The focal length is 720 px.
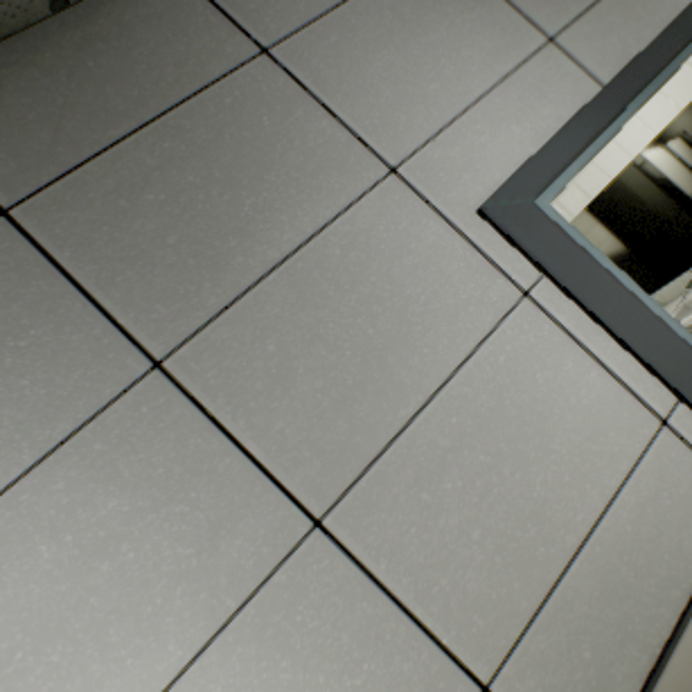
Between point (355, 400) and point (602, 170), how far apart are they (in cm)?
375

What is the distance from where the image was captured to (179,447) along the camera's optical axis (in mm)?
1550

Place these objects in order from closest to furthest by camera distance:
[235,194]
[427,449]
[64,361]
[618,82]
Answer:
[64,361], [427,449], [235,194], [618,82]

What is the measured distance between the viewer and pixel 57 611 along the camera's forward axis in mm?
1397

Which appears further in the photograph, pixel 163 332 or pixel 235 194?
pixel 235 194

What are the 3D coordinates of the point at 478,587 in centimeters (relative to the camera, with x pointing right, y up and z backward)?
(30, -52, -159)

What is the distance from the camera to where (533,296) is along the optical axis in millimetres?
1890

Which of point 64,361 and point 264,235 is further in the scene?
point 264,235

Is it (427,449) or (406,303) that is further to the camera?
(406,303)

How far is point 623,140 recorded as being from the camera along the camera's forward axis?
447cm

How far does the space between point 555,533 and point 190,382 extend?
2.96ft

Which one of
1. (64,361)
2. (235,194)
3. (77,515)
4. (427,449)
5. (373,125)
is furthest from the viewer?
(373,125)

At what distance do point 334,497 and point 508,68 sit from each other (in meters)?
1.42

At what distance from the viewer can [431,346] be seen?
1.77 metres

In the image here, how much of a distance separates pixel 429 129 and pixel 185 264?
0.80 meters

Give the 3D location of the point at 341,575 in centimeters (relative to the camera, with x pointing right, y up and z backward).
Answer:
(0, -48, -153)

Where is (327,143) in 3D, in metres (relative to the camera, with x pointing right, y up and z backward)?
(-0.04, 0.55, -1.91)

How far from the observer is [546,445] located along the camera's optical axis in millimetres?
1745

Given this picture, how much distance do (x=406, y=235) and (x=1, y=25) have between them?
109 centimetres

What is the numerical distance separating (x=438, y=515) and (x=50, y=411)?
2.79ft

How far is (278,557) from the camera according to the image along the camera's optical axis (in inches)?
59.7

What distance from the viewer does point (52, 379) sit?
1541 mm

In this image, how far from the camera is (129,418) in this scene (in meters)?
1.55
